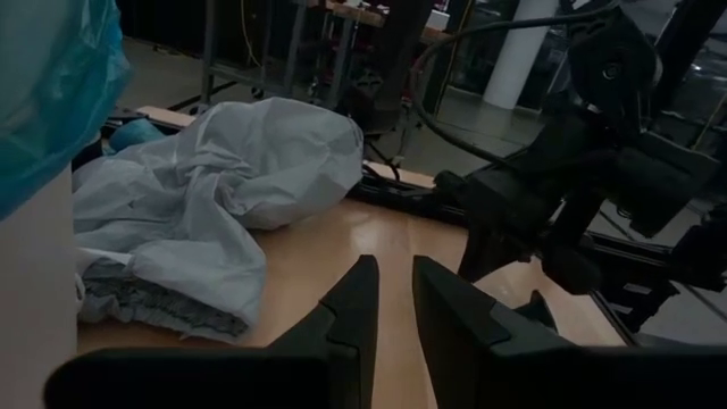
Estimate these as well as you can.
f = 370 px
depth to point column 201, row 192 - 12.9 inches
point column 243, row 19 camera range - 131.7 inches
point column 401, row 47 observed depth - 18.4 inches
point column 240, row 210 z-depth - 14.5 inches
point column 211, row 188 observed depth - 12.9 inches
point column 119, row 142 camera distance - 18.9 inches
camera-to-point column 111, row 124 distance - 20.6 inches
